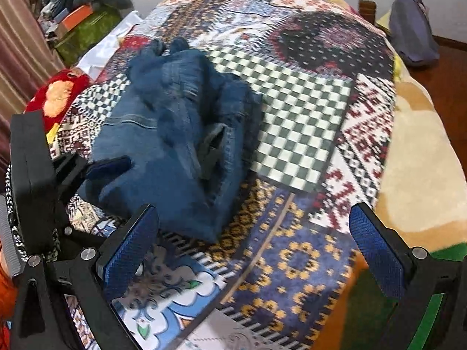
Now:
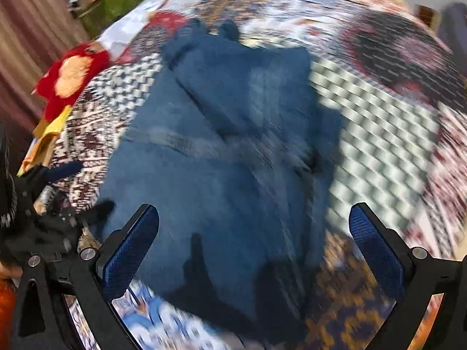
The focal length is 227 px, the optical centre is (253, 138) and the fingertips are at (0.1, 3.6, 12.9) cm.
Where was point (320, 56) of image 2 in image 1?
[248, 54]
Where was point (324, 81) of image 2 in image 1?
[252, 72]
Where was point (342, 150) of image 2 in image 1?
[265, 119]
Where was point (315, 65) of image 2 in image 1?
[245, 61]
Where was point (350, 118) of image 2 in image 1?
[272, 95]
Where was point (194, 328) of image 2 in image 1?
[157, 265]
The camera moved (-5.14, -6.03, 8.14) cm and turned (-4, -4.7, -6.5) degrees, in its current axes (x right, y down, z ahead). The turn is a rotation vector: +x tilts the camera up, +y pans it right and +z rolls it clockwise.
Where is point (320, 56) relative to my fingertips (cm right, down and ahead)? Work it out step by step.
In image 1: (248, 54)
Lens distortion: too large to triangulate
Depth by eye ≈ 29.5 cm
Right of the camera ≈ 9.4 cm
Down from the camera ≈ -11.5 cm
From the fingertips = (right, down, depth) - fingertips = (9.4, -11.5, 29.5) - (0.1, 3.6, 12.9) = (9.3, -15.1, 16.6) cm
Between the fingers? no
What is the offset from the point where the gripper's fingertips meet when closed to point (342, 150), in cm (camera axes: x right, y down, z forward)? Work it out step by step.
In image 1: (265, 119)
Lens distortion: too large to triangulate
Depth by eye ≈ 23.5 cm
Right of the camera ≈ 9.7 cm
Down from the camera ≈ 1.4 cm
From the fingertips = (right, down, depth) - fingertips = (9.7, 1.4, 23.5) - (0.1, 3.6, 12.9) = (9.6, -2.2, 10.6) cm
Between the fingers? no
